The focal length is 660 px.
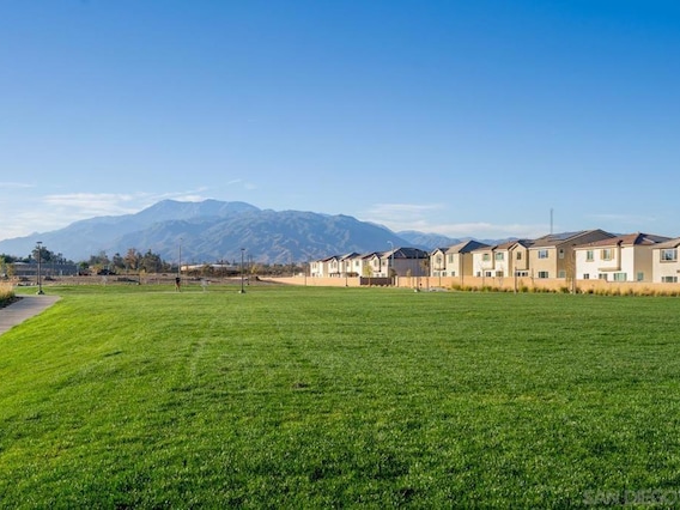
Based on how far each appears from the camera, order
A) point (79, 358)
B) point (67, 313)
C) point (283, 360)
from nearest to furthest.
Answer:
point (283, 360) < point (79, 358) < point (67, 313)

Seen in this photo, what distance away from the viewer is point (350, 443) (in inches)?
296

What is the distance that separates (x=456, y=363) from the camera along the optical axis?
42.1 ft

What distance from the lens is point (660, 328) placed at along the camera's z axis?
782 inches

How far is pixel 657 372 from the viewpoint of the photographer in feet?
38.5

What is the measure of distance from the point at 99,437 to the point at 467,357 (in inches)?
309

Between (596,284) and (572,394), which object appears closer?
(572,394)

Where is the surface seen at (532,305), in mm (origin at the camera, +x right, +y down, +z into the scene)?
(9571, 2538, 32854)

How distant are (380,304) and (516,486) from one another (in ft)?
91.7

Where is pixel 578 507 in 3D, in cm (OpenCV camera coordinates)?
(211, 223, 584)

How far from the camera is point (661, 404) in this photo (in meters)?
9.23

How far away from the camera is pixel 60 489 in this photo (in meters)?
6.60

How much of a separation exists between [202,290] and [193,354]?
51925mm

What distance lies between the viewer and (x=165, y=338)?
1771cm

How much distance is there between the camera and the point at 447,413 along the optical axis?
873 centimetres

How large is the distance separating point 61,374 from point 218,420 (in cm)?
632

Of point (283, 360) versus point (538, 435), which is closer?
point (538, 435)

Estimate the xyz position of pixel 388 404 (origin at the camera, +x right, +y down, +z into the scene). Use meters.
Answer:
(0.68, 2.11, 9.32)

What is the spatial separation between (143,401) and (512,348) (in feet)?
28.2

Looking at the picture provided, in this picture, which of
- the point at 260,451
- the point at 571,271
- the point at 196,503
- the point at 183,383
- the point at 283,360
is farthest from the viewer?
the point at 571,271

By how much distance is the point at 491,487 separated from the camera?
6.26 m

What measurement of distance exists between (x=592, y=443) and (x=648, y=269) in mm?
67745
